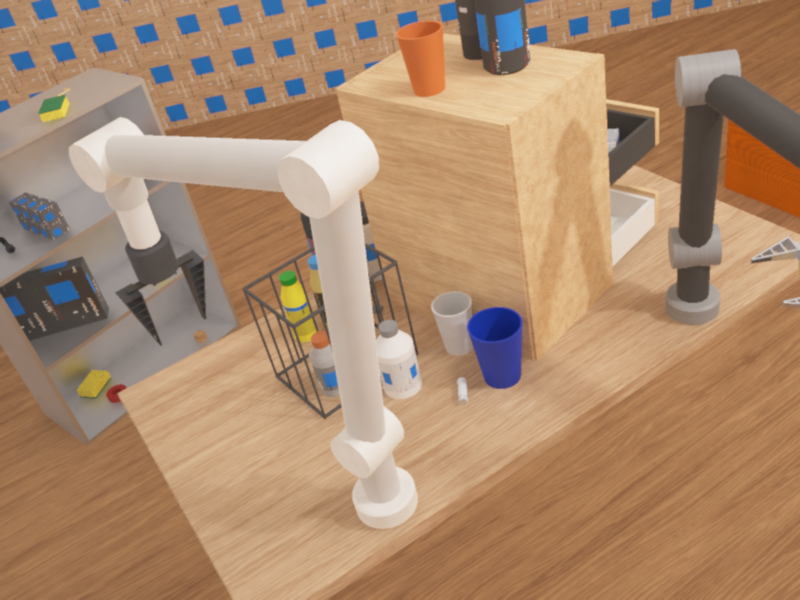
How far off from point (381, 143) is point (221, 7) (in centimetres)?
326.9

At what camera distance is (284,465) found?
1291 millimetres

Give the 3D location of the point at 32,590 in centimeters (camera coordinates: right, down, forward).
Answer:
(-99.3, 78.5, 223.4)

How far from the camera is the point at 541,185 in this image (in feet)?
3.99

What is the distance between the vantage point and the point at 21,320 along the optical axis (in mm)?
2548

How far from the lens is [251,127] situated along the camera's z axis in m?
4.39

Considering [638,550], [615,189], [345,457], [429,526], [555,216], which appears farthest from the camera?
[638,550]

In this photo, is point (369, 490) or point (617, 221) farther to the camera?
point (617, 221)

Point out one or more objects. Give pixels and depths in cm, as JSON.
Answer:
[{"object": "bottle", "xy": [324, 364], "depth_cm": 134.9}]

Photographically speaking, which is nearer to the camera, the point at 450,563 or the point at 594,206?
the point at 594,206

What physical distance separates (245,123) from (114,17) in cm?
82.4

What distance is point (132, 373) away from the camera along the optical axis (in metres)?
2.88

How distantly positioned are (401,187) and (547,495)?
1136mm

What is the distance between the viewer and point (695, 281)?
1329mm

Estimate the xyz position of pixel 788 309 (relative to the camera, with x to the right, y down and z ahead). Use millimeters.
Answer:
(1193, 29, 2540)

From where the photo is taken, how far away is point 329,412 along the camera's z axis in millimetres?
1355

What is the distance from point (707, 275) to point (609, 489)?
0.97 m

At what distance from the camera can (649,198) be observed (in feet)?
5.12
